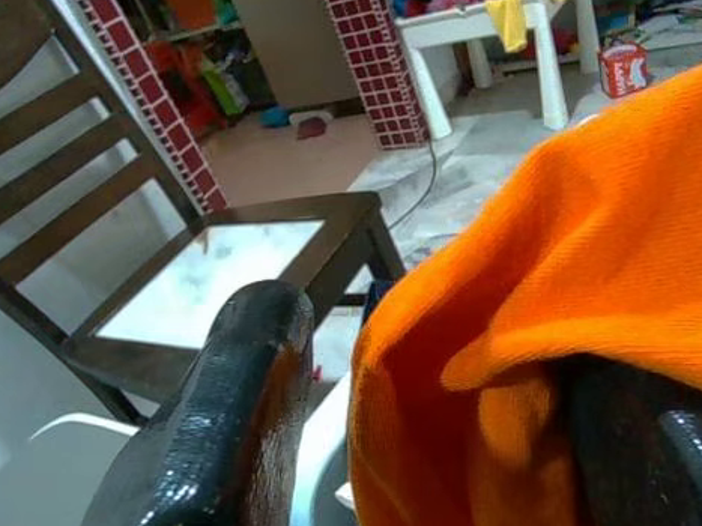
Question: From where this photo was taken, how far away is point 445,421 (inches)?
Answer: 3.7 in

Question: Relative to the camera, is point 683,260 farther off than point 12,179?
Answer: no

Question: Looking at this photo, what's the depth of point 202,444 (inches)?
Answer: 2.5 in

Question: Compute the depth of point 367,523 in camera coordinates. In inches, please.
Answer: 3.9 in

Question: Estimate how far from the lens point 95,166 is. In inches, please.
Answer: 44.3 in

Question: In three-dimensional space, how far apart are point 367,523 and point 683,260 (inches)?
Answer: 2.5 in

